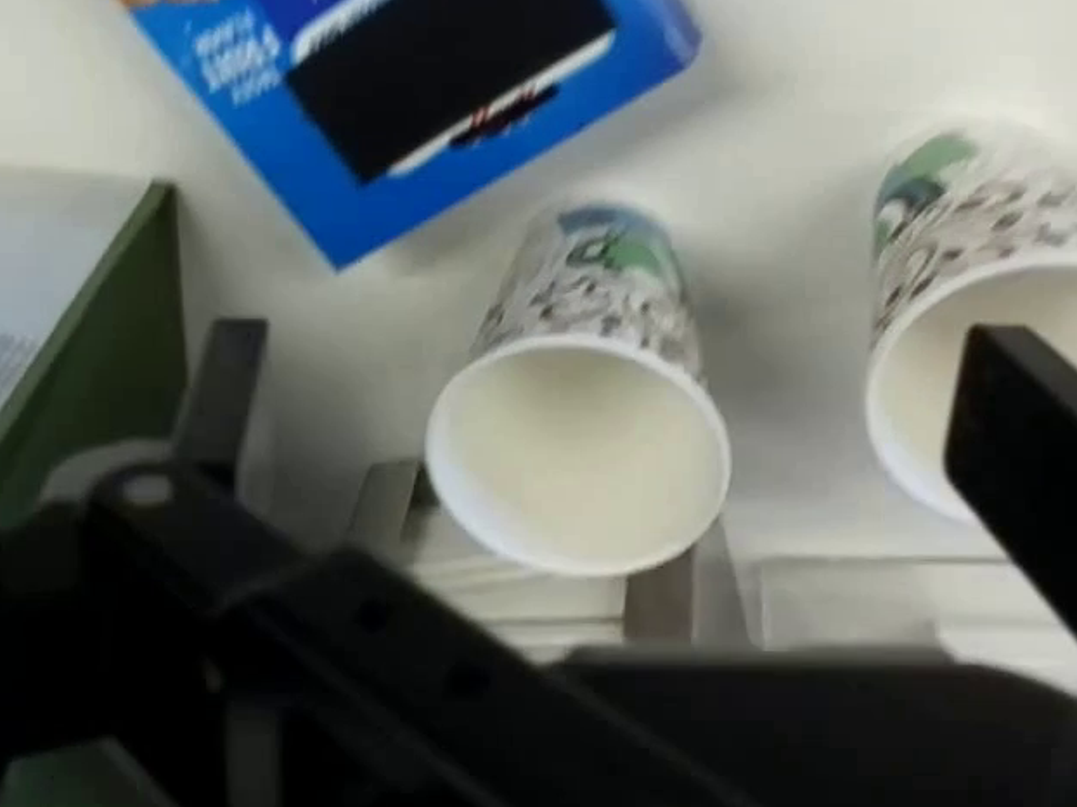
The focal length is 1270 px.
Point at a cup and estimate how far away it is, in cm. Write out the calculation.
Position in the image: (577, 432)
Edges: (521, 249), (610, 573)
Span in pixels = √((610 - 521)² + (573 - 249)²) = 336 px
Physical span ≈ 10.9 cm
Distance from the camera = focal length · physical span / span in pixels = 1270 · 10.9 / 336 = 41.2 cm
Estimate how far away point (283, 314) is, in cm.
51.1
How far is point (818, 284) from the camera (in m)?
0.454
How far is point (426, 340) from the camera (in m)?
0.503
